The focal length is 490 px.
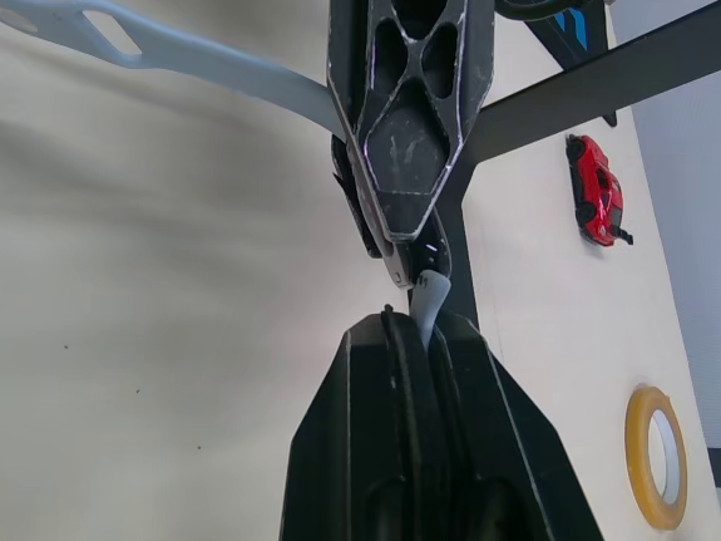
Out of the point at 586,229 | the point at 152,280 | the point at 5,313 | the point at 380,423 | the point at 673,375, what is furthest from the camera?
the point at 673,375

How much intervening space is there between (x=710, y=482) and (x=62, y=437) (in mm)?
633

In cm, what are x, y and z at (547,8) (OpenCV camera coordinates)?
(6.8, -9.6, 17.8)

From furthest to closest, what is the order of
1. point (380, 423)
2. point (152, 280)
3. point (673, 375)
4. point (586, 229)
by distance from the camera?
point (673, 375) → point (586, 229) → point (152, 280) → point (380, 423)

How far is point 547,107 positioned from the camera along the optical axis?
0.225 m

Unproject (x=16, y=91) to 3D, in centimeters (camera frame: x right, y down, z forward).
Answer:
(-9.7, -5.1, 13.6)

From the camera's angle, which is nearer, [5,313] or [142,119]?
[5,313]

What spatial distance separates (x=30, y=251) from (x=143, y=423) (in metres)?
0.057

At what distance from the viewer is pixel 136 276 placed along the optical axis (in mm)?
148

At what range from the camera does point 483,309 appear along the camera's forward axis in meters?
0.287

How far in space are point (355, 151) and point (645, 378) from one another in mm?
471

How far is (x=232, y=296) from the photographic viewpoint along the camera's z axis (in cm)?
17.0

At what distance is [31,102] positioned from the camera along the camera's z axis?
0.452ft

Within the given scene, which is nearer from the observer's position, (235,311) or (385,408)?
(385,408)

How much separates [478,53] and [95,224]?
11.8cm

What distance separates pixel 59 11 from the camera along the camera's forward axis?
0.092 m

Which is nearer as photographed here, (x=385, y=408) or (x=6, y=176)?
(x=385, y=408)

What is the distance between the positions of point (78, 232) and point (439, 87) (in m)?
0.112

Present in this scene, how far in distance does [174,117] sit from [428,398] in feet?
0.475

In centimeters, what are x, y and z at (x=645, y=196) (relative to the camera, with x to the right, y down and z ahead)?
(34.5, -9.0, 59.4)

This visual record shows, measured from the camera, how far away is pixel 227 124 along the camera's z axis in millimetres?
184

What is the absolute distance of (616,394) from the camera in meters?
0.397

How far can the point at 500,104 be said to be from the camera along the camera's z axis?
9.05 inches
